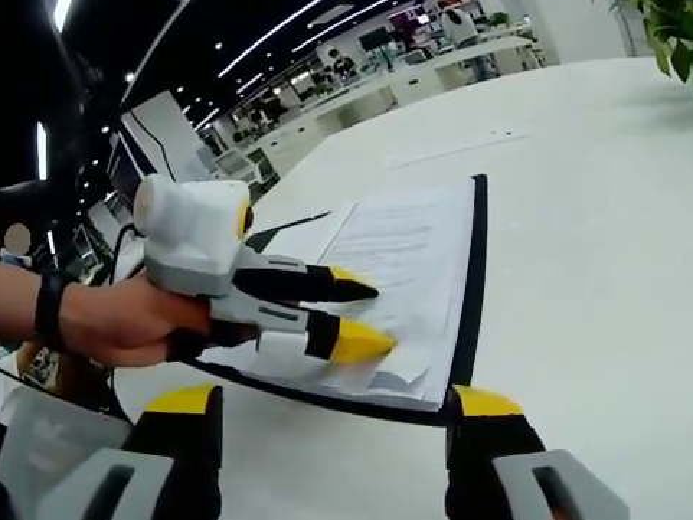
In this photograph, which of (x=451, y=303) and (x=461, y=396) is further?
(x=451, y=303)

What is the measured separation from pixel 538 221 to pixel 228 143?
18.635 ft

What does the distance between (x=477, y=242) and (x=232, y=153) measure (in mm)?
3400

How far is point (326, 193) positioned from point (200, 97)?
552.6 cm

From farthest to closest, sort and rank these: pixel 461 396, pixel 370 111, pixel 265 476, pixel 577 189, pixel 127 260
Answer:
pixel 370 111 → pixel 127 260 → pixel 577 189 → pixel 265 476 → pixel 461 396

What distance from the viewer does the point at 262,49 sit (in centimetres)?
465.3

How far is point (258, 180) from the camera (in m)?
3.247

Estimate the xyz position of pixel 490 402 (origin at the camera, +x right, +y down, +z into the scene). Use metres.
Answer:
(0.044, 0.043, 0.078)

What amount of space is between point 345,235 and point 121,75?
4517mm

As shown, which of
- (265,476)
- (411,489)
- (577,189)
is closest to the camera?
(411,489)

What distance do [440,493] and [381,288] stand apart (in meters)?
0.187

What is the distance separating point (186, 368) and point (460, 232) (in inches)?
15.03

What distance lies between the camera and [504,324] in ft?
0.648

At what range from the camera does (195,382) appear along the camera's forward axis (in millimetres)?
323

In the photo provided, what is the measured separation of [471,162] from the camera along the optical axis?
1.363 ft

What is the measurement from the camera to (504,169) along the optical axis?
35.4 centimetres

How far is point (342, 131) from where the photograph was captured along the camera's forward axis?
1145mm

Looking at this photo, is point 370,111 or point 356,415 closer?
point 356,415

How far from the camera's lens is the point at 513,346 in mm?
180

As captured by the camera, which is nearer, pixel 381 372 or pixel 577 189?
pixel 381 372

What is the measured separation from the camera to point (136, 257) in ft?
1.887

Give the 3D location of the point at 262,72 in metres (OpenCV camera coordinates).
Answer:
(-1.539, -3.578, 4.852)

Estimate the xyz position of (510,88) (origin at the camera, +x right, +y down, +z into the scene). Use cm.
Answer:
(45.1, -46.0, 64.1)
